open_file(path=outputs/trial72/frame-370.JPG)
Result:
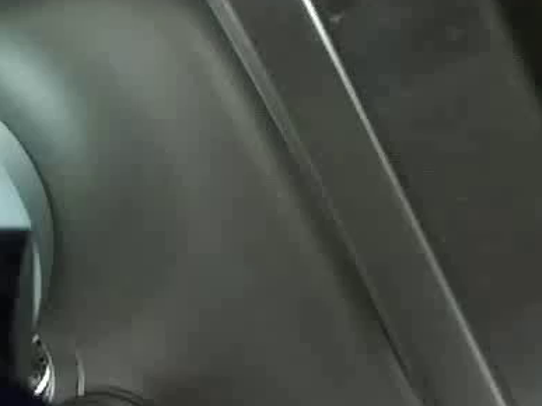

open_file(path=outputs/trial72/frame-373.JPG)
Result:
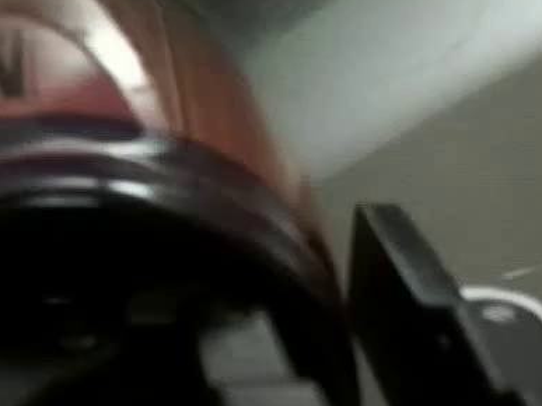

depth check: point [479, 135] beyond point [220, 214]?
Yes.

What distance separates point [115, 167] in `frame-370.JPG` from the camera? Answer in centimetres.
50.1 cm.

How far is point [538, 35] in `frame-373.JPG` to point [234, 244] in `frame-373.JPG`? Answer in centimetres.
Roughly 22.7 cm in a straight line.

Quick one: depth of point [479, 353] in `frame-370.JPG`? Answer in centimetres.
About 35.3 cm from the camera.

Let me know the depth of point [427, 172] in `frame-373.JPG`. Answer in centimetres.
Its depth is about 34.7 cm.

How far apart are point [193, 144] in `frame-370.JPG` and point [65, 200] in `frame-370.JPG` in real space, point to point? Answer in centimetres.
About 7.3 cm, straight-line.

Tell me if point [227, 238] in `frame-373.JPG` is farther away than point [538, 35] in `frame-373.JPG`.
No.

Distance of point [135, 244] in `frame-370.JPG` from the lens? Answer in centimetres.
Looks like 51.2 cm.

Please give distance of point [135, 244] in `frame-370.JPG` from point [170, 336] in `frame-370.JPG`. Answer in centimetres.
Estimated: 5.2 cm.

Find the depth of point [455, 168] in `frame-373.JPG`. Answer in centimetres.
34.8 cm or so.

